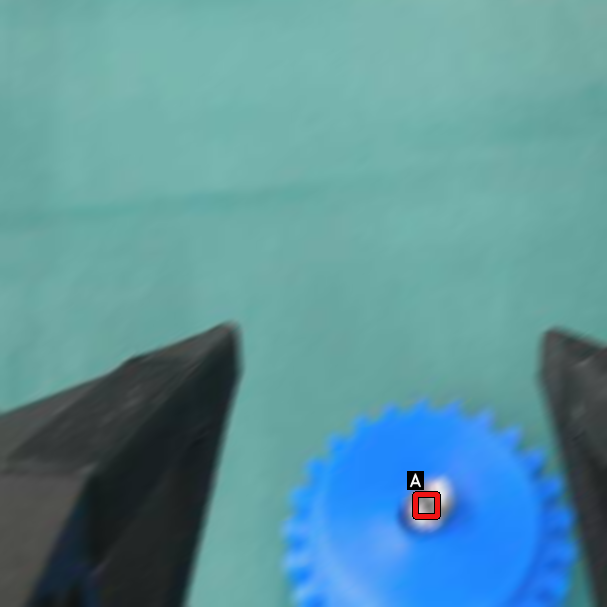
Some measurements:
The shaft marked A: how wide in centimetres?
The breadth of the shaft marked A is about 1.3 centimeters.
